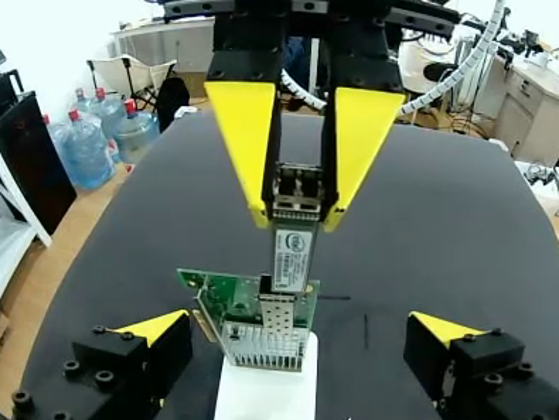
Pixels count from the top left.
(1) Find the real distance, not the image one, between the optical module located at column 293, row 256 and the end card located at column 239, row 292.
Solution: 0.044 m.
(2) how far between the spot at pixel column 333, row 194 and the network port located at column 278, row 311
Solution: 0.072 m.
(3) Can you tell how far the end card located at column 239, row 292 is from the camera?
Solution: 0.140 m.
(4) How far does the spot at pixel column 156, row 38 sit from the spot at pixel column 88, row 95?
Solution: 1.163 m.
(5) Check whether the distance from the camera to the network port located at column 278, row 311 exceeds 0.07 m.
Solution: Yes.
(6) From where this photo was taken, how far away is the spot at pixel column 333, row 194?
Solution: 0.102 m.
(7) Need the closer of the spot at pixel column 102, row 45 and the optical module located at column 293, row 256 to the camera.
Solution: The optical module located at column 293, row 256.
